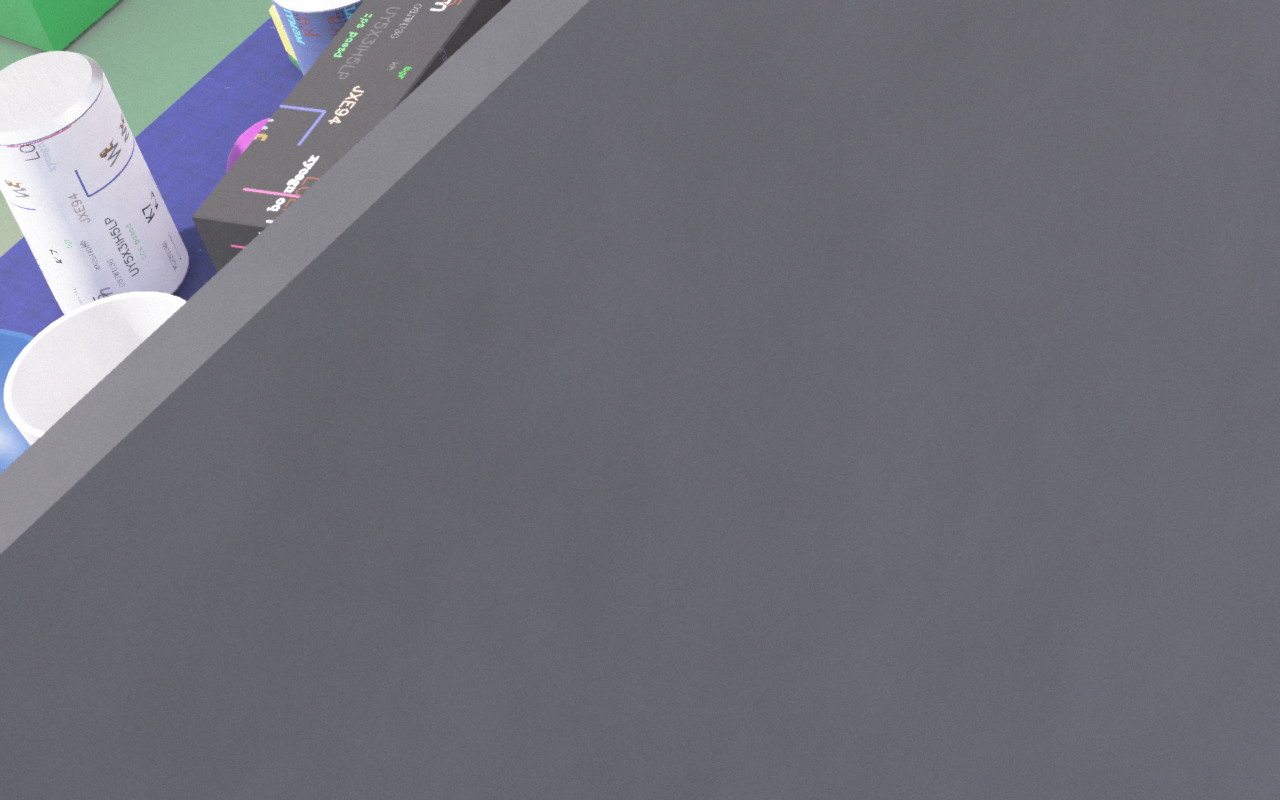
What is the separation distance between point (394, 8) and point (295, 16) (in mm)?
226

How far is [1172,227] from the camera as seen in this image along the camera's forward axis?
1.130 meters

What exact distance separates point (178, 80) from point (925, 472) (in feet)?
6.968

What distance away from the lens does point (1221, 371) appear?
1.175 m

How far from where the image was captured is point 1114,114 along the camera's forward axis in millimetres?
1089

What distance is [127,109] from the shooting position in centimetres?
310.9

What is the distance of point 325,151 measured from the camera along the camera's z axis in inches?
57.67

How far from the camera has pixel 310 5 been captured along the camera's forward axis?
1.733 metres

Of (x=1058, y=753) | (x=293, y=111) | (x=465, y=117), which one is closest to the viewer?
(x=465, y=117)

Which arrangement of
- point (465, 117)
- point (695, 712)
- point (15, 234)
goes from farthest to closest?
1. point (15, 234)
2. point (695, 712)
3. point (465, 117)

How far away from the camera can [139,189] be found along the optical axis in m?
1.743

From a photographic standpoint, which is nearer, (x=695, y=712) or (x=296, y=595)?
(x=296, y=595)

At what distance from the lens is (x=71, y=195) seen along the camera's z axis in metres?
1.718

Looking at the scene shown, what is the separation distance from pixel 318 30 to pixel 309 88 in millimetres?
246

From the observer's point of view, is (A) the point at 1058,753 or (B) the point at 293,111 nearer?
(A) the point at 1058,753

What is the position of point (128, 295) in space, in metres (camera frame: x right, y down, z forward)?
(-0.219, -0.045, 1.600)

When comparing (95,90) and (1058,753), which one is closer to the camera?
(1058,753)

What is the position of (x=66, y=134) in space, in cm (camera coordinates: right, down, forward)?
(-26.1, -12.1, 169.9)

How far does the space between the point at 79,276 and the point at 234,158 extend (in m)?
0.092

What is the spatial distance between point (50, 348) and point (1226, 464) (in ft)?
1.968

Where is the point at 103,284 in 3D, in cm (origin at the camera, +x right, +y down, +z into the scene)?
(-25.2, -5.4, 175.3)

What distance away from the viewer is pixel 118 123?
1.726m

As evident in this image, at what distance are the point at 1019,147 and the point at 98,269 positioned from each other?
2.555 feet
